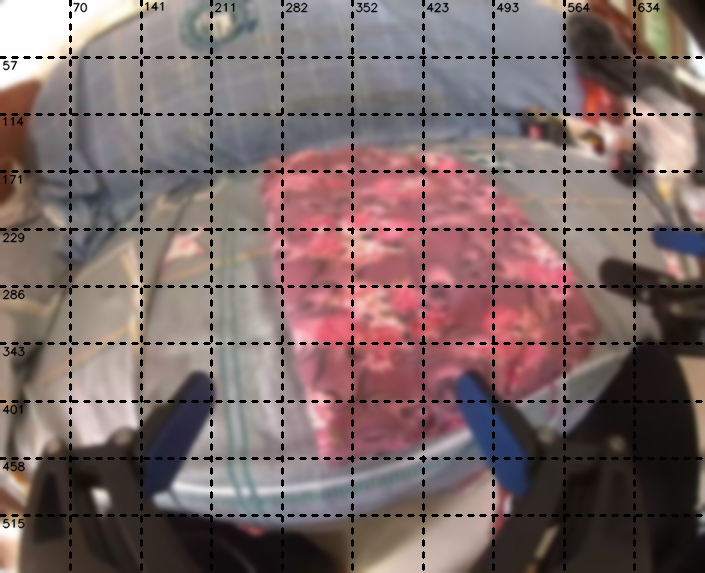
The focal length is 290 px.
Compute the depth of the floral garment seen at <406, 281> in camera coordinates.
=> 172 mm.
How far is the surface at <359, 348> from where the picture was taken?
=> 149 mm.
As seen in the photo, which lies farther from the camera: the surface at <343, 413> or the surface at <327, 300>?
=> The surface at <327, 300>.
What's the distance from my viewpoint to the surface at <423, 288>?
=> 170 mm.
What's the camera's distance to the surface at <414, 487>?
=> 148 mm.
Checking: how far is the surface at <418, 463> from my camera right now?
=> 149 mm.
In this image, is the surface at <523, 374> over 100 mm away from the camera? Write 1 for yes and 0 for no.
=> 1
